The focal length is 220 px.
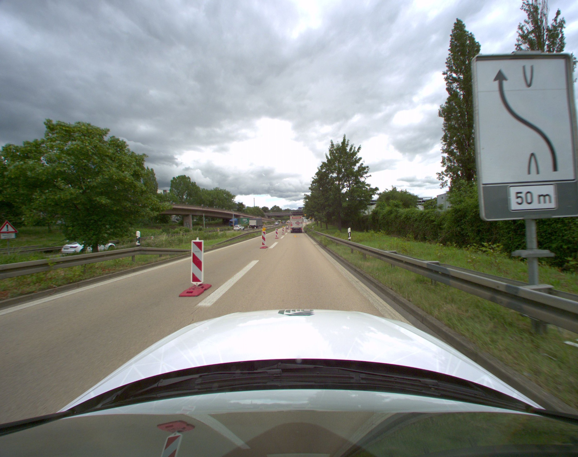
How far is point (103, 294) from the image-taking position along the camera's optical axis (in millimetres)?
5182

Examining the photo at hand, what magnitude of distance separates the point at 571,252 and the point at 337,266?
7.14 meters

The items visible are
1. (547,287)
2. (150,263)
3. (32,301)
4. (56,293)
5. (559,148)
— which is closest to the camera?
(559,148)

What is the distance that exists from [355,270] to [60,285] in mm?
8348

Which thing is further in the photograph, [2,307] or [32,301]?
[32,301]

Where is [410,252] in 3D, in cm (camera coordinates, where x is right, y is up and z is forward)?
(483, -101, 889)

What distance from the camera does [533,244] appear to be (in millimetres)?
8152

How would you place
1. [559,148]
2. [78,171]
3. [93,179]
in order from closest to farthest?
[559,148] < [78,171] < [93,179]

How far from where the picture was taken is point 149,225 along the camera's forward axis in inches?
2674

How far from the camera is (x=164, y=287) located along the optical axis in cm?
573

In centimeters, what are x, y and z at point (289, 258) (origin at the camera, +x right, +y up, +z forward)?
(-19, -154, 1063)

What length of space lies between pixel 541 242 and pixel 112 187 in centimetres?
1893

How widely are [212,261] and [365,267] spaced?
6.96 m

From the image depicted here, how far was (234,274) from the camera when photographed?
722 cm

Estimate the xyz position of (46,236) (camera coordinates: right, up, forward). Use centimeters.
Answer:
(-4292, -159, 3760)

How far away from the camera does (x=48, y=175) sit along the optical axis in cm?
985

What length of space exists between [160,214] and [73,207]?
4.12m

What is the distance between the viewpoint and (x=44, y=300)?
4.84 metres

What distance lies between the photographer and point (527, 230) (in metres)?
8.26

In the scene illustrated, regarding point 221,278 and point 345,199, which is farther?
point 345,199

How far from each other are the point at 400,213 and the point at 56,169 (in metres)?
22.3

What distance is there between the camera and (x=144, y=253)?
9185 mm

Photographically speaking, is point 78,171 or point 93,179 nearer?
point 78,171
